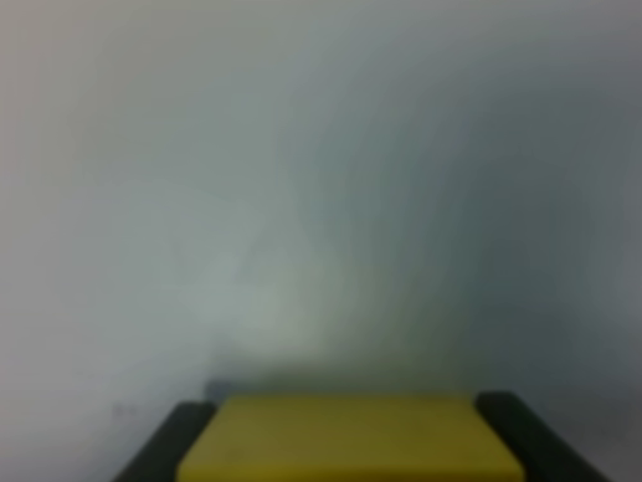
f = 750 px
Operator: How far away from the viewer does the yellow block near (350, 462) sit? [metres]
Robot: 0.100m.
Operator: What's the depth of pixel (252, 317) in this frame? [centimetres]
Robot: 13.5cm.
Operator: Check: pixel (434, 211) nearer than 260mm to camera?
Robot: Yes.
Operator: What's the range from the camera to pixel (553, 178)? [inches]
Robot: 5.1in.
